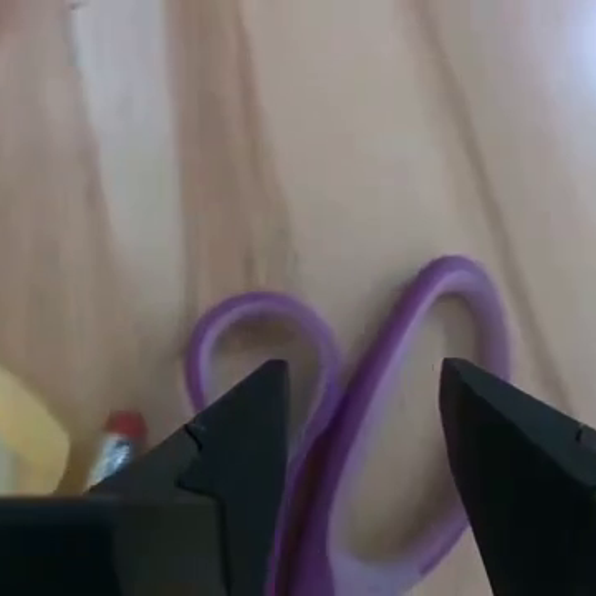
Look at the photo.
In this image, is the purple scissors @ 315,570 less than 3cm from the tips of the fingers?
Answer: No.
